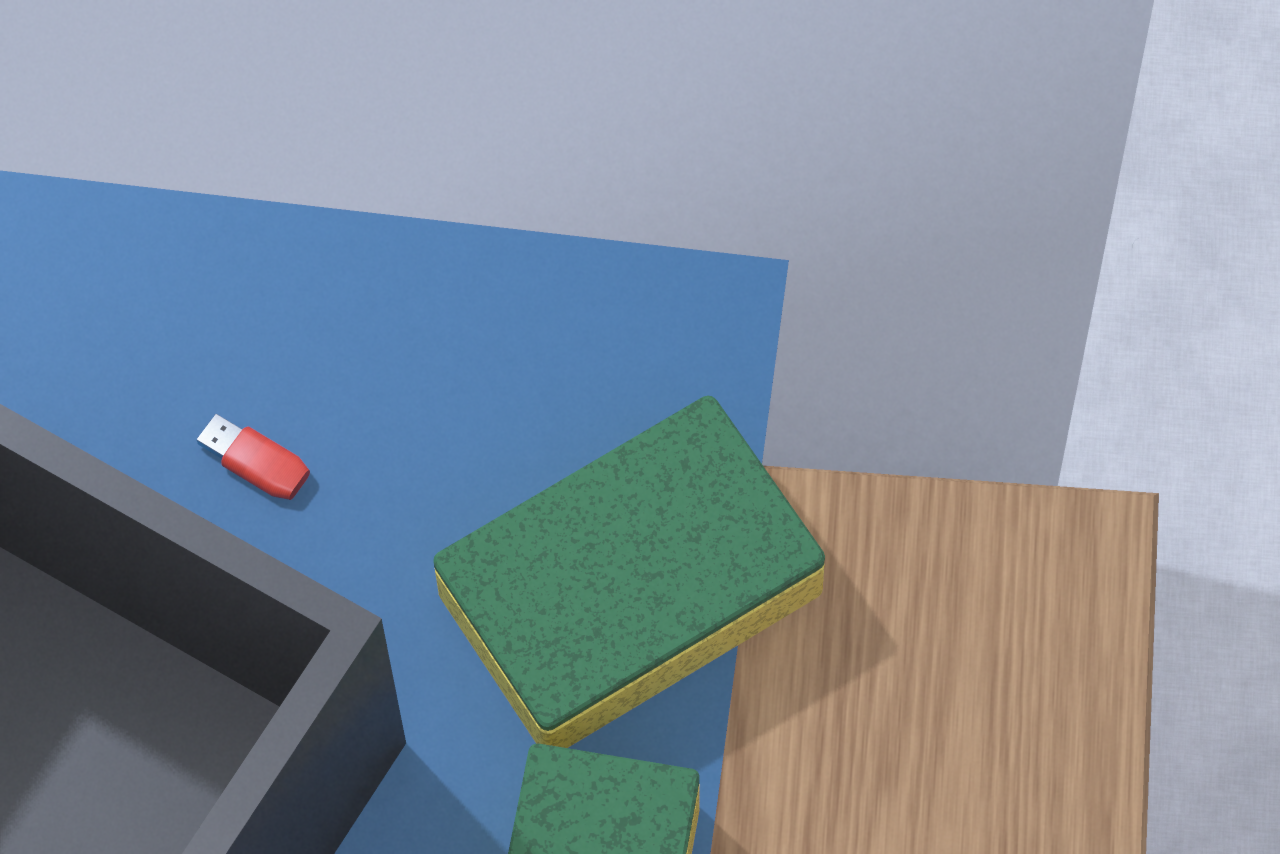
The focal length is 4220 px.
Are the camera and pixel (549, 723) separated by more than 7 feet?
No

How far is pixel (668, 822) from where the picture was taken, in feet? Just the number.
4.6

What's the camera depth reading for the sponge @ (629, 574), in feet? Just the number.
4.7

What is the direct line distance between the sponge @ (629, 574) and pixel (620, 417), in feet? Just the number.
0.3

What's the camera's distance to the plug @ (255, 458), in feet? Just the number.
4.8

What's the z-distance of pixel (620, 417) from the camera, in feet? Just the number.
4.9

